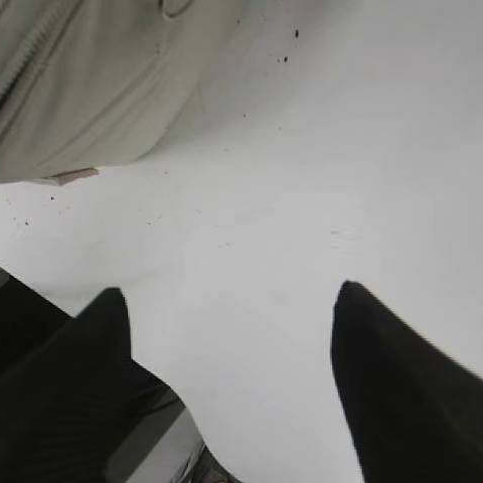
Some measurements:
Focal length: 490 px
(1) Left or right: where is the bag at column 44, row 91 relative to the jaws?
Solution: Left.
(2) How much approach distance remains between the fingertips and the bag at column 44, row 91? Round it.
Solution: 0.05 m.
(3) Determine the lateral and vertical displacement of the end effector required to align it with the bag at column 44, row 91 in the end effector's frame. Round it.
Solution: Left by 0.05 m, up by 0.05 m.
